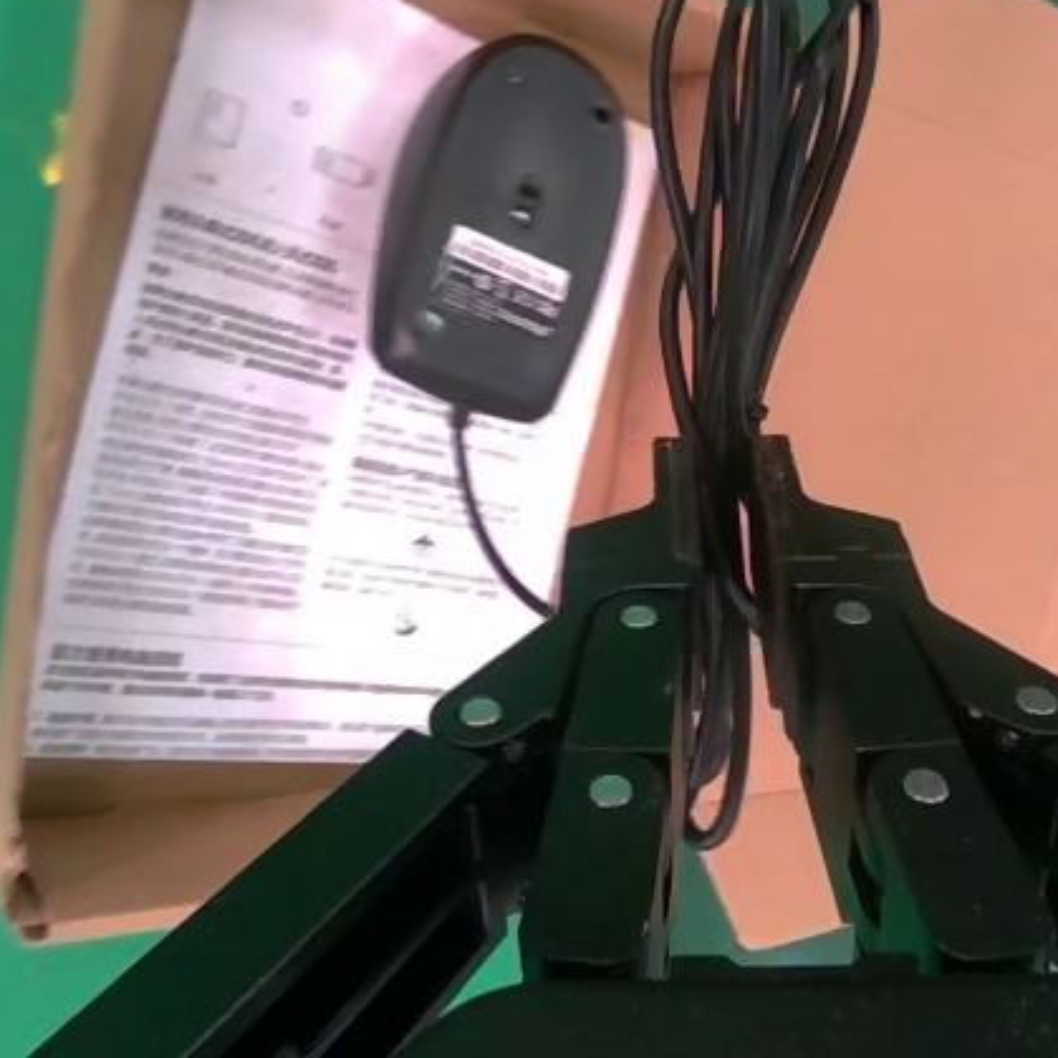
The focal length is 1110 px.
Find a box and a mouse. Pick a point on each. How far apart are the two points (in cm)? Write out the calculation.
Box: at (973, 377), depth ≈ 37.4 cm
Mouse: at (511, 162), depth ≈ 27.8 cm
Offset across the image ≈ 15.2 cm
Depth offset = 37.4 - 27.8 = 9.6 cm
Total distance = √(offset across the image² + depth offset²) = √(15.2² + 9.6²) = 18.0 cm
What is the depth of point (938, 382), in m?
0.364
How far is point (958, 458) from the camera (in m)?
0.377
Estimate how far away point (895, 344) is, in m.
0.349
